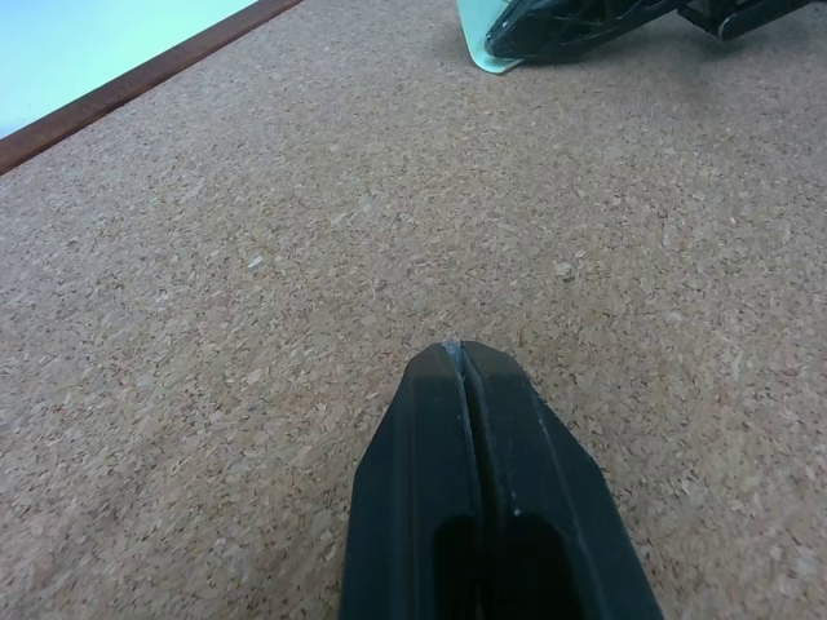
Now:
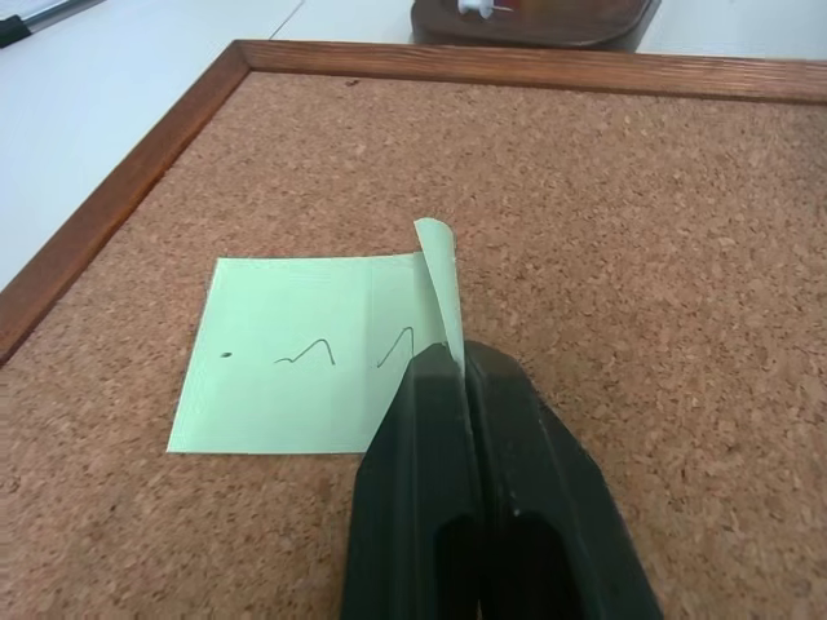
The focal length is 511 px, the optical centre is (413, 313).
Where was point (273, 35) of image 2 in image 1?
out of view
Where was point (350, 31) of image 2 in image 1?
out of view
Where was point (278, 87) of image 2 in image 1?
out of view
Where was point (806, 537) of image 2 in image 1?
[634, 108]
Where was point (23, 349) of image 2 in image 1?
[230, 43]
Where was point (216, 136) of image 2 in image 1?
out of view
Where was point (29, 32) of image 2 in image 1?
out of view
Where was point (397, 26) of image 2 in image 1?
out of view
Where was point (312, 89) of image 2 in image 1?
out of view
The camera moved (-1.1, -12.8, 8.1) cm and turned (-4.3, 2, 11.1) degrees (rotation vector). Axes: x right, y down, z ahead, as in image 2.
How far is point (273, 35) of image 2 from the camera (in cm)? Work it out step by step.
Same point in image 1: out of view, so can't triangulate
Depth ≈ 23.3 cm
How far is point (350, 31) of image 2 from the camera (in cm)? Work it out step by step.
Same point in image 1: out of view, so can't triangulate
Depth ≈ 22.1 cm
